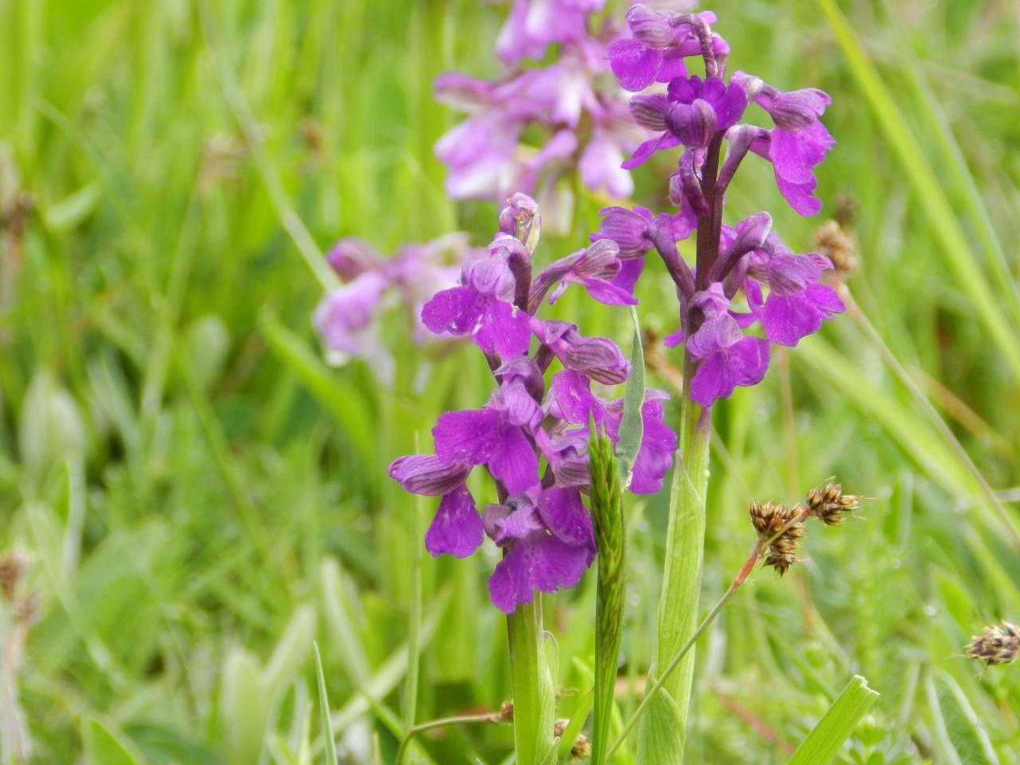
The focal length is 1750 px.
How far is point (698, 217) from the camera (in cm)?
22.8
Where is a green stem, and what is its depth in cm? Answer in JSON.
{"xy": [684, 555], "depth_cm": 22.8}
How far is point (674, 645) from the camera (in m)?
0.230
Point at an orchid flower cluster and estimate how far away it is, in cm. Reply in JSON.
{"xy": [531, 414], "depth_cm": 21.4}
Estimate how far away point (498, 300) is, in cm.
21.8
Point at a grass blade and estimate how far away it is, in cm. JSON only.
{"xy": [633, 408], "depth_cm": 21.6}
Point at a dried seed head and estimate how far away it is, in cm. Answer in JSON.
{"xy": [773, 527], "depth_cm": 22.5}
